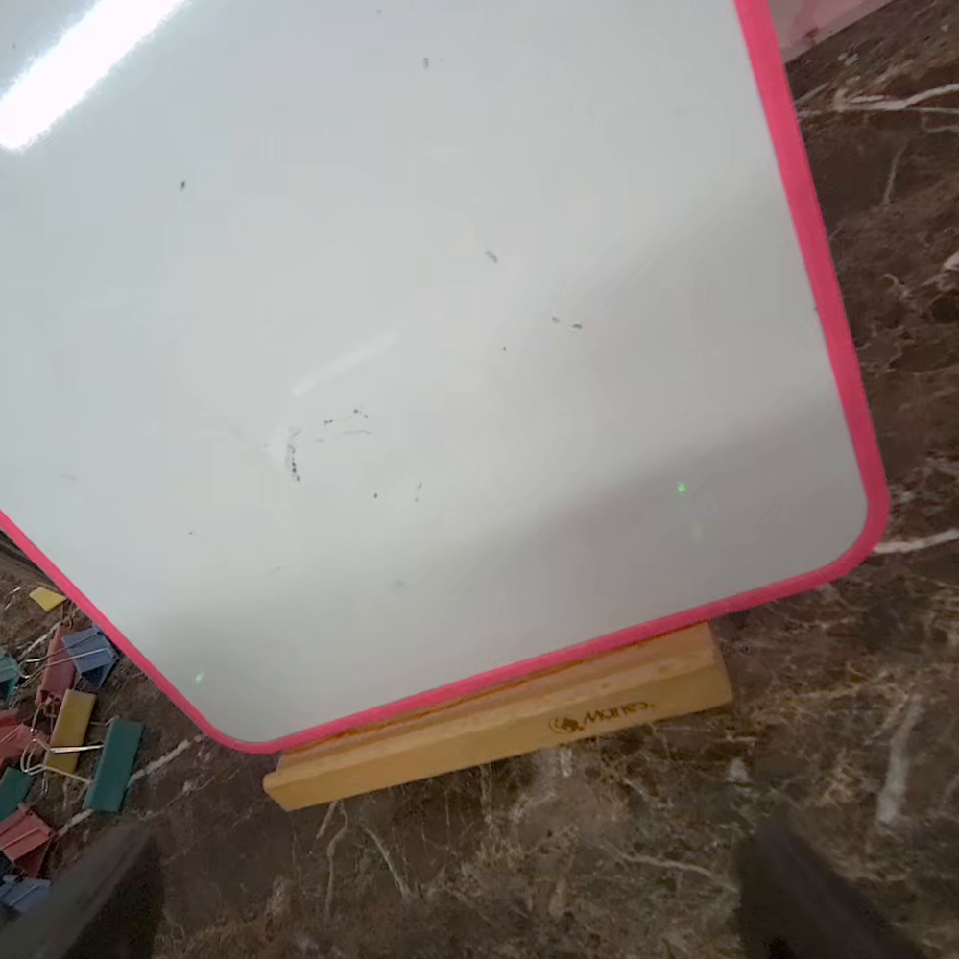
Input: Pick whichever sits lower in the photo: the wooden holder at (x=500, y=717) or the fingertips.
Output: The fingertips
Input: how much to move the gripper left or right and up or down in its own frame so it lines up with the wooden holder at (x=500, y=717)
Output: 2.2 centimeters right / 8.3 centimeters down
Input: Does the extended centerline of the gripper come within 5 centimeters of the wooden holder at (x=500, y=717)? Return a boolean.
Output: False
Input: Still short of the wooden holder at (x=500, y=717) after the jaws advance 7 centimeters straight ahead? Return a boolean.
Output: True
